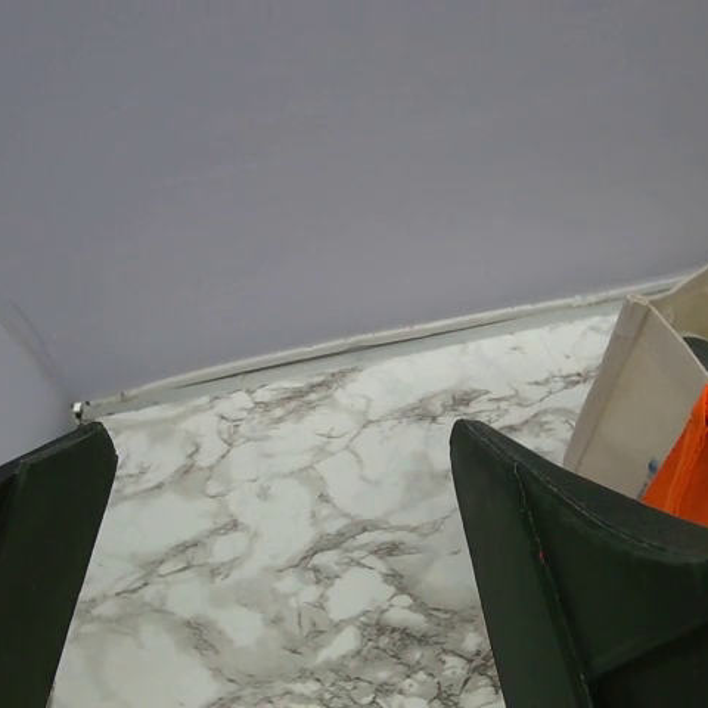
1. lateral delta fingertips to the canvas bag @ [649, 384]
Looks like 0.199 meters to the right.
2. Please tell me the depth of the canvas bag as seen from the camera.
Its depth is about 0.322 meters.
